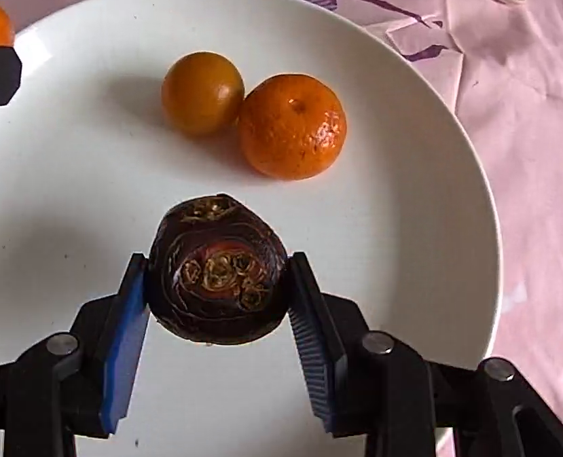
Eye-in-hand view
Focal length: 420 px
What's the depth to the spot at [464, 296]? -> 153 millimetres
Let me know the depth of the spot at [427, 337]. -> 153 millimetres
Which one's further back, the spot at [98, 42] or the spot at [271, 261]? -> The spot at [98, 42]
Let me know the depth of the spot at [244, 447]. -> 139 millimetres
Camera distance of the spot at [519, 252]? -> 190 millimetres
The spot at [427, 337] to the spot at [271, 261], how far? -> 80 millimetres
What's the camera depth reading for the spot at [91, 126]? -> 179 millimetres
